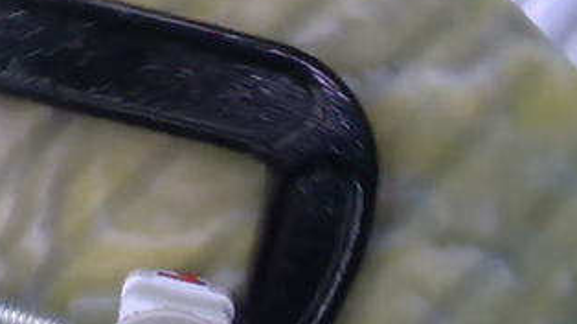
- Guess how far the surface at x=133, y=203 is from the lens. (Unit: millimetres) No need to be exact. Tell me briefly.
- Its depth is about 325 millimeters.
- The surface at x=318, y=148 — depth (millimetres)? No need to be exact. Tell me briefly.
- 317 millimeters, roughly.
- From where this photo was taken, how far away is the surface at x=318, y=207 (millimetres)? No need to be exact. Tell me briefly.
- It's roughly 318 millimeters from the lens.
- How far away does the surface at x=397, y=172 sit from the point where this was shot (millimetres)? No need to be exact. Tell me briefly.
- 338 millimeters from the camera.
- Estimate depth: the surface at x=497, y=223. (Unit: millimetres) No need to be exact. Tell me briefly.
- Looks like 344 millimeters.
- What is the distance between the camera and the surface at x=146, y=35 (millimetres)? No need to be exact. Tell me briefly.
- The depth is 309 millimeters.
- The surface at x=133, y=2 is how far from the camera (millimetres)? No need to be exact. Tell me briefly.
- Roughly 320 millimeters from the viewpoint.
